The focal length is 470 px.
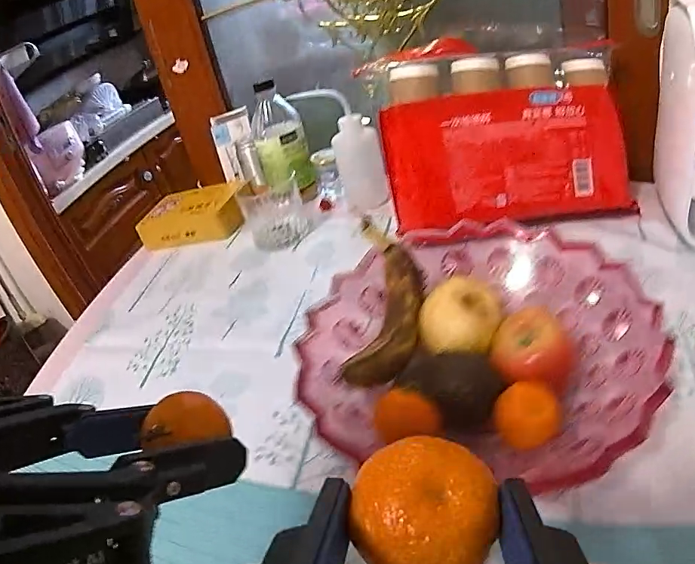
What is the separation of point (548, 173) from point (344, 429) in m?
0.37

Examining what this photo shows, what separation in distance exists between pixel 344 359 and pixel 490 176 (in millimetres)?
269

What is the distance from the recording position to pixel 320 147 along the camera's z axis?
698 millimetres

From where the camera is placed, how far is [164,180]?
68.78 inches

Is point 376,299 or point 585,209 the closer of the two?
point 376,299

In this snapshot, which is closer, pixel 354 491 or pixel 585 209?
pixel 354 491

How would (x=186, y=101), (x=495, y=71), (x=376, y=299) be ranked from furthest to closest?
1. (x=186, y=101)
2. (x=495, y=71)
3. (x=376, y=299)

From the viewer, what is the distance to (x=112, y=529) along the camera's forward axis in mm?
90

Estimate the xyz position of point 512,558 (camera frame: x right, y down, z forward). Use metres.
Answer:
(0.037, 0.063, 0.087)

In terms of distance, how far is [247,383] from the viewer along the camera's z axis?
1.409 ft

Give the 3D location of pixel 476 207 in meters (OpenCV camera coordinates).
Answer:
(0.141, -0.086, 0.499)

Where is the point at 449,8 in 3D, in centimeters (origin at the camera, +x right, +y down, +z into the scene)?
(12.2, -39.3, 55.9)

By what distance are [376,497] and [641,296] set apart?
0.30 m

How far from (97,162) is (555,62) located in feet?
4.95

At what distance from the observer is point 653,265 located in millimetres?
420

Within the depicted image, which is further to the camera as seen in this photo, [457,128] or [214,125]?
[214,125]

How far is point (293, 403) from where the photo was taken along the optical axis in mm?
395

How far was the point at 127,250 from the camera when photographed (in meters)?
1.57

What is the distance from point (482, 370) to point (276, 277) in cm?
32.1

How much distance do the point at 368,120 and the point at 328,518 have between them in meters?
0.68

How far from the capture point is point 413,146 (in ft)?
1.62

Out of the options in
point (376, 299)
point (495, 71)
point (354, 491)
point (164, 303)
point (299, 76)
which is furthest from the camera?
point (299, 76)

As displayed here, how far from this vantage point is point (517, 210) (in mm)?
494
